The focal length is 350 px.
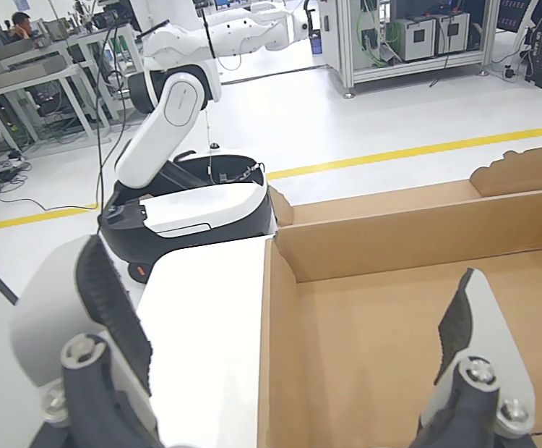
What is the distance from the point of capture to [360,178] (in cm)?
194.6

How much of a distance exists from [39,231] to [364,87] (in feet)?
8.999

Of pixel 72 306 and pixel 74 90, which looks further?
pixel 74 90

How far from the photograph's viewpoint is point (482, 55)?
2.840 metres

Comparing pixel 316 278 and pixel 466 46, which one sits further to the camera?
pixel 466 46

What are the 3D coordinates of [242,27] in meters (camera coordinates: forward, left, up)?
(0.994, 0.079, 0.543)

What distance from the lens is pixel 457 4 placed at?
3.024 metres

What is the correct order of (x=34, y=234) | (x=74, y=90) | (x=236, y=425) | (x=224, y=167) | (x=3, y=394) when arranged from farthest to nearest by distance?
(x=74, y=90)
(x=34, y=234)
(x=224, y=167)
(x=3, y=394)
(x=236, y=425)

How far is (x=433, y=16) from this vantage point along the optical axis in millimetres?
2778

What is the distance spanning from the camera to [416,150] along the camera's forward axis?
6.848 feet

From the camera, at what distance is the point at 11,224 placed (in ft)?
7.743

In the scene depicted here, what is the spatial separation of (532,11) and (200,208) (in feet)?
9.627

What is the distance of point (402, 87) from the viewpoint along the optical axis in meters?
2.921

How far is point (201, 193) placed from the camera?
4.642 ft

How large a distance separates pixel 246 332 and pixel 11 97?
4095 millimetres

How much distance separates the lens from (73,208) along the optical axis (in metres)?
2.356

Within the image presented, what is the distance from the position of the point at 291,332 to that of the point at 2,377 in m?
0.428

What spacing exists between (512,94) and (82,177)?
10.745 feet

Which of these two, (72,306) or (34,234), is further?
(34,234)

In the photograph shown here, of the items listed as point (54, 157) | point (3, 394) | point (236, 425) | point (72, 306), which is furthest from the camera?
point (54, 157)

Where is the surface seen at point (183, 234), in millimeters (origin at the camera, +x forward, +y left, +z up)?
(1303, 328, -38)

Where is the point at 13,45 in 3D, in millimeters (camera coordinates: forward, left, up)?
(3346, 2458, 1706)
